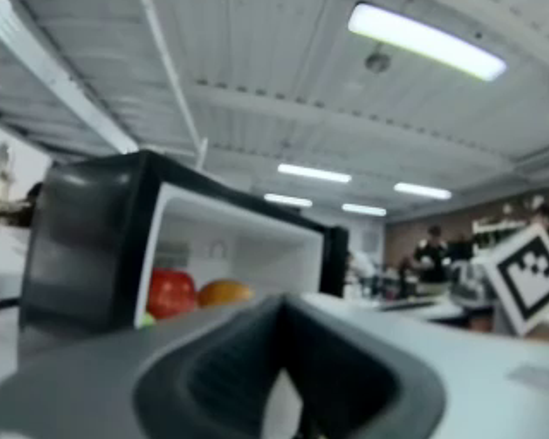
Between the point at (290, 40) and the point at (112, 105), the lens is nearest to the point at (112, 105).
The point at (218, 33) and the point at (338, 132) sit about 6.8 feet from each other.
The depth of the point at (167, 311) is 1.0 feet.
Seen from the camera, the point at (266, 93) lies at a depth of 8.9 feet.
